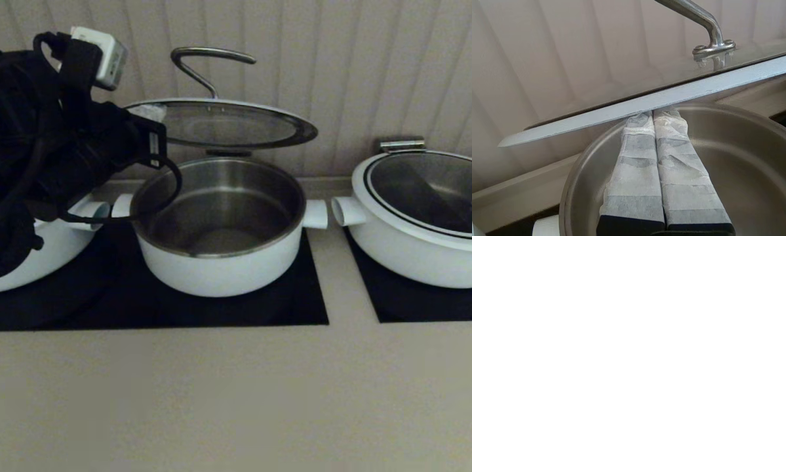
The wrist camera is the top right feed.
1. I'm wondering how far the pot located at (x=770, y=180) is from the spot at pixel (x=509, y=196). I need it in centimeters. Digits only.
45.8
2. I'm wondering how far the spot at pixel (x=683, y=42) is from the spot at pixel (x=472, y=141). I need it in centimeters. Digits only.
41.0
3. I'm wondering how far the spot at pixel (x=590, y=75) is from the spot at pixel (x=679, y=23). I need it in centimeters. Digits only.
17.5
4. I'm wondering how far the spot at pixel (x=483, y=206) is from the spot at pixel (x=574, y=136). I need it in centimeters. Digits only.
21.9
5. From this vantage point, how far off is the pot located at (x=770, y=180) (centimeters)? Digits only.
36.5
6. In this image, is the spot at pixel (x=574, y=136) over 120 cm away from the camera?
no
